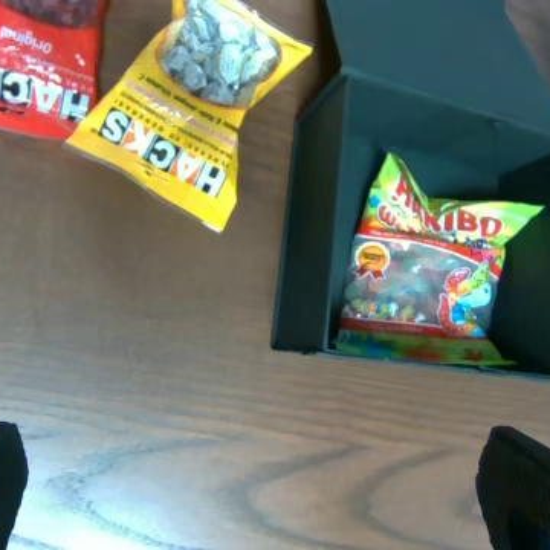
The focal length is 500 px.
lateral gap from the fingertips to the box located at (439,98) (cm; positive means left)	-13.0
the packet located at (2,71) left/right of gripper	left
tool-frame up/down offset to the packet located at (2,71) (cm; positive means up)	+5.2
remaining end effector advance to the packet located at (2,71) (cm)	26.2
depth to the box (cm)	33.7
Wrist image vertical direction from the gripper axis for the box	up
